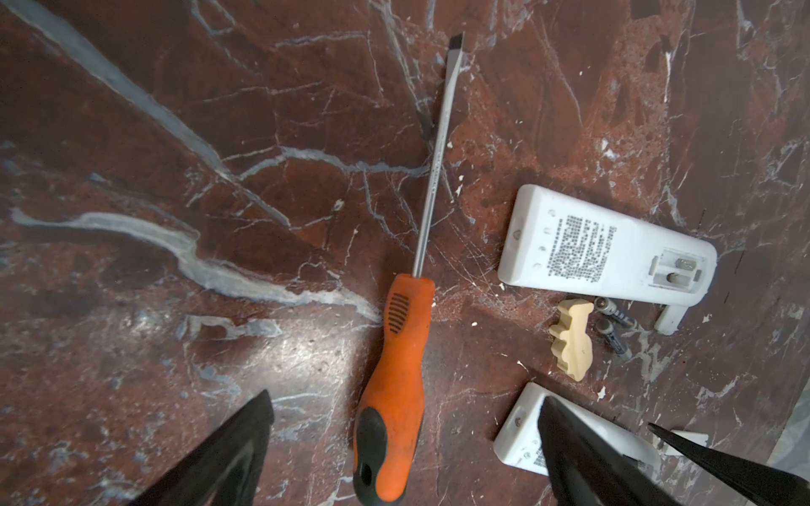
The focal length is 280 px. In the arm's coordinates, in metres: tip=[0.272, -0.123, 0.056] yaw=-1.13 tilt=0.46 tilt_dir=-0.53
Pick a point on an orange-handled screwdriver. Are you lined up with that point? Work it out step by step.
Orange-handled screwdriver: pixel (392, 401)
Spot straight below the gripper: (361, 343)
Offset right in the picture ≈ 0.007 m
Offset up in the picture ≈ -0.015 m
Picture right, in the arm's axes = (cos(yaw), sin(yaw)) = (cos(-1.13), sin(-1.13)) = (0.427, -0.904)
Picture up, in the arm's axes = (-sin(yaw), cos(yaw)) = (0.904, 0.427)
Move = offset right × picture right + offset up × picture up = 0.007 × (0.427, -0.904) + (-0.015) × (0.904, 0.427) = (-0.011, -0.013) m
Target = tip + move = (0.272, -0.123) + (-0.011, -0.013) = (0.261, -0.136) m
Distance to move = √((-0.011)² + (-0.013)²) = 0.017 m
Lined up (within 0.02 m)? 0.017 < 0.02, so yes
